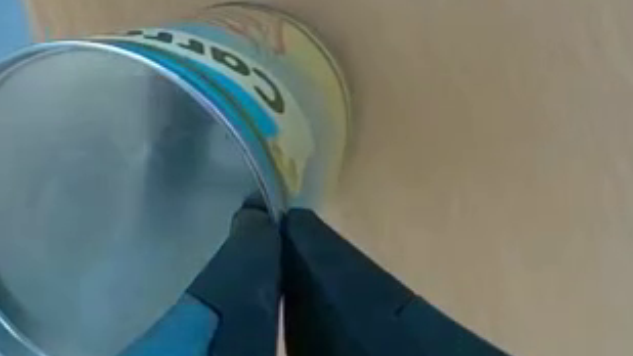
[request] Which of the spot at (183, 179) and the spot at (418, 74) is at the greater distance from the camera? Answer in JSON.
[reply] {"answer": "spot at (418, 74)"}
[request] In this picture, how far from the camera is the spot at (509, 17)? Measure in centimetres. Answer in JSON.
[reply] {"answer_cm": 18.4}
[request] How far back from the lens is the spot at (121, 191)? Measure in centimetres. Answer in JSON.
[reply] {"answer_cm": 11.9}
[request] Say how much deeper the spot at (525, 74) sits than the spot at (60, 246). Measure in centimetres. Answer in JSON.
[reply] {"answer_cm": 6.4}
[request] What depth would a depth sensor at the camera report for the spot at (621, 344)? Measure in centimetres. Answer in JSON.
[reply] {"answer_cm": 19.4}
